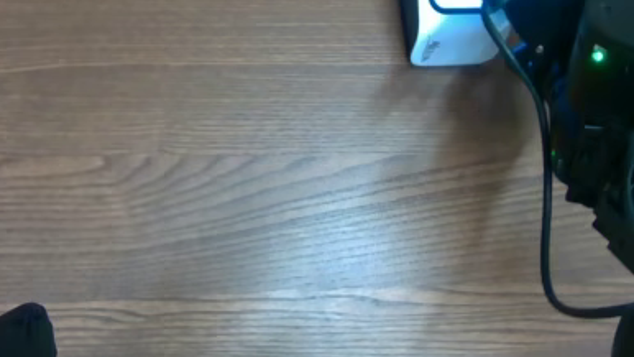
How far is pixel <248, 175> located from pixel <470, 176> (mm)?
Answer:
207
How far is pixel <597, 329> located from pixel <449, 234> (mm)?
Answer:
156
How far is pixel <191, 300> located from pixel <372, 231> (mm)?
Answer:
165
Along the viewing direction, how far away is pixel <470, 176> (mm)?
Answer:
503
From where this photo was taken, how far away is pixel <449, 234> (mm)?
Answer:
487
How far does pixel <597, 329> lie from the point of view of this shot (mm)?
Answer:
480
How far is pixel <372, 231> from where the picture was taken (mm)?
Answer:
480
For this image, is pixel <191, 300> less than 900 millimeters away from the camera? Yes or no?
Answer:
yes
